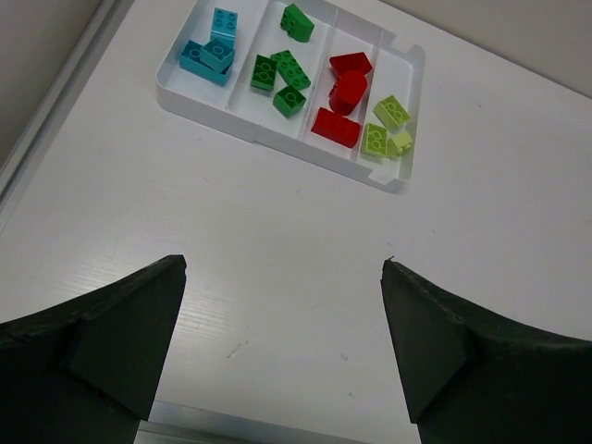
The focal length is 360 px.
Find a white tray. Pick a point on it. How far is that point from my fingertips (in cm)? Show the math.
Where the fingertips would meet: pixel (281, 266), depth ≈ 14.9 cm
White tray: pixel (235, 110), depth ≈ 48.1 cm
Forward = object depth - fingertip depth = 48.1 - 14.9 = 33.2 cm
Right of the fingertips ≈ -7.4 cm
Down from the fingertips ≈ -16.9 cm
Distance = sqrt(forward^2 + right^2 + down^2) = sqrt(33.2^2 + (-7.4)^2 + (-16.9)^2) = 38.0 cm
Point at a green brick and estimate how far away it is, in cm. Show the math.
Location: (292, 74)
Opposite edges: (278, 53), (302, 89)
Size in the image = sqrt((302 - 278)^2 + (89 - 53)^2) = 43 px
Actual size ≈ 6.5 cm
Depth = focal length * actual size / size in the image = 360 * 6.5 / 43 = 54.4 cm
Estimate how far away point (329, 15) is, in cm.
57.6
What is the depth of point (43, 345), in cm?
6.8
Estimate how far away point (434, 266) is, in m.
0.498
